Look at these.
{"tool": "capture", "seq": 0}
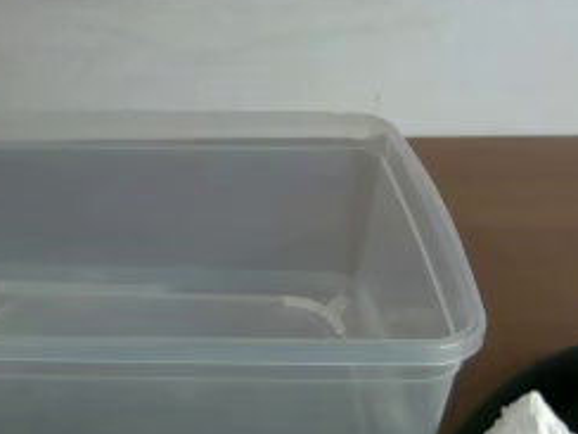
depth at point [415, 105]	25.1 inches
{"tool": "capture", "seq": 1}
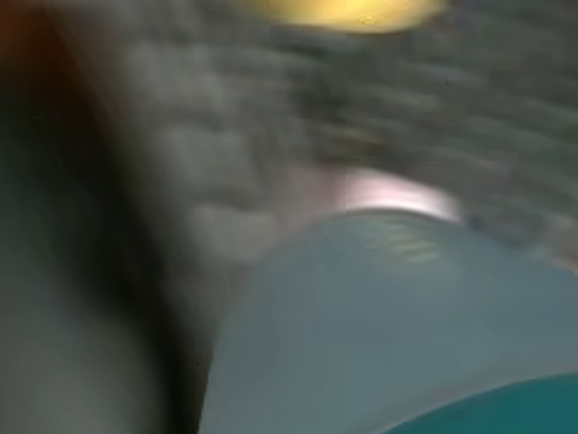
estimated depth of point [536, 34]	25.0 inches
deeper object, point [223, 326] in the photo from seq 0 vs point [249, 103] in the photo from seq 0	Point [249, 103] in the photo from seq 0
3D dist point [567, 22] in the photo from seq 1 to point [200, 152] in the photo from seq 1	16.5 inches
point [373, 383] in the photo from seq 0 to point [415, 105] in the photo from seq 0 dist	17.1 inches
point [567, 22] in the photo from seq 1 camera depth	25.7 inches
